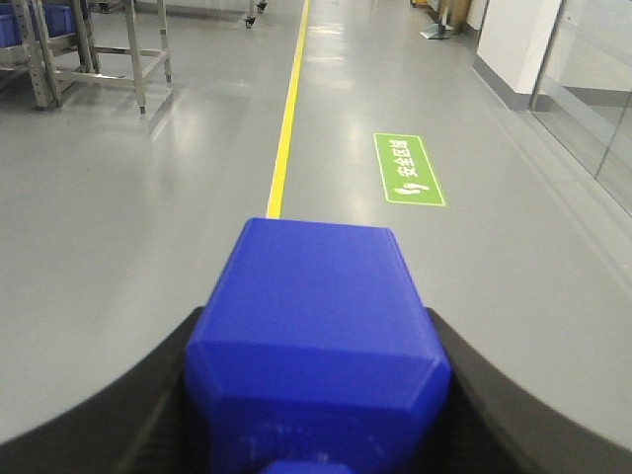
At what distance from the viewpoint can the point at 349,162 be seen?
2433 millimetres

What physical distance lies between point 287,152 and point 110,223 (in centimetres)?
96.1

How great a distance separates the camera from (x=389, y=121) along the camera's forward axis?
2.932m

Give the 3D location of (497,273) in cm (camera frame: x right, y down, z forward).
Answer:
(65.2, 19.0, 176.6)

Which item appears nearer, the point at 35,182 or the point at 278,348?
the point at 278,348

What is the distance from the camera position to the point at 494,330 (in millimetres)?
1523

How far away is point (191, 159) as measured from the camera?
2334 mm

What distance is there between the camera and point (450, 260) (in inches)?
71.40

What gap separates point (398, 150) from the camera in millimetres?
2604

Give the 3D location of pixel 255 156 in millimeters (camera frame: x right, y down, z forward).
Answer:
(-297, -314, 2406)

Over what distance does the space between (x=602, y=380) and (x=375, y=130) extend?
1772 millimetres

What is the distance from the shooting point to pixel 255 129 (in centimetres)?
268.0

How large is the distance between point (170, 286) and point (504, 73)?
2.831m

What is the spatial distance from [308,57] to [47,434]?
4.120 meters

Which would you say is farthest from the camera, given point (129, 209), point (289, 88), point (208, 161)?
point (289, 88)

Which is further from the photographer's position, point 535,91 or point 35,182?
point 535,91

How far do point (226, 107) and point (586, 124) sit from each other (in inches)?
78.29

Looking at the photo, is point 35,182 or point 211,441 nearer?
point 211,441

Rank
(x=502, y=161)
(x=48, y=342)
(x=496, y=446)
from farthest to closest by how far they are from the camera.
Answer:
(x=502, y=161)
(x=48, y=342)
(x=496, y=446)

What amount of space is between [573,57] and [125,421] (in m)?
3.241

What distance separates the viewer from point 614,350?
1.489 m

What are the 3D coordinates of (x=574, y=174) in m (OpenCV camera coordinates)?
(1.317, -0.234, 2.514)

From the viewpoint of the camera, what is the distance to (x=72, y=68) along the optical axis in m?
3.223
